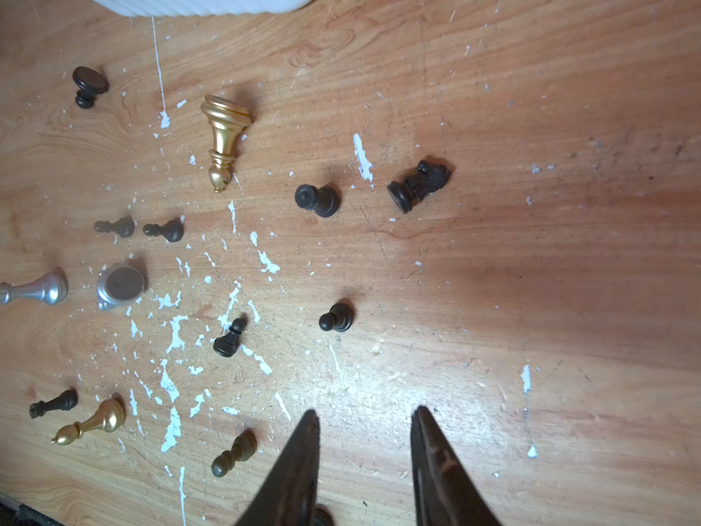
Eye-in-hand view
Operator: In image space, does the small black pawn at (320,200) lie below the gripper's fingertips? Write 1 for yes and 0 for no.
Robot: 0.
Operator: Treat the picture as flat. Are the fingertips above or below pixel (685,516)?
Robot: In the picture, the fingertips are above pixel (685,516).
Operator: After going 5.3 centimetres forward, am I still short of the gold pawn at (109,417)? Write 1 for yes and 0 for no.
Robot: 1
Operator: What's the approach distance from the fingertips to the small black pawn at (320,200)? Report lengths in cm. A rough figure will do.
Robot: About 10 centimetres along the axis.
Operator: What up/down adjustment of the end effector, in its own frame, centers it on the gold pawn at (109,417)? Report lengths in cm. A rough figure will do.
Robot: Move the gripper 14 centimetres down.
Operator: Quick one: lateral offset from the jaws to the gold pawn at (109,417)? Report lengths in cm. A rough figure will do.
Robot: From here, 22 centimetres to the left.
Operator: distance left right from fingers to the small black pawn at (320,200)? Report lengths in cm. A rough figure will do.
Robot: From here, 3 centimetres to the left.
